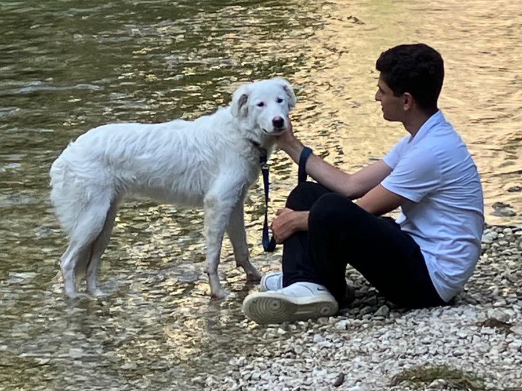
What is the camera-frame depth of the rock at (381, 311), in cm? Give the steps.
Opposite edges: (374, 313), (389, 313)
True size across the view ≈ 8.6 cm
Apparent size = 389 - 374 = 15 px
Focal length ≈ 910 px
Depth = focal length * true size / apparent size = 910 * 8.6 / 15 = 521.7 cm
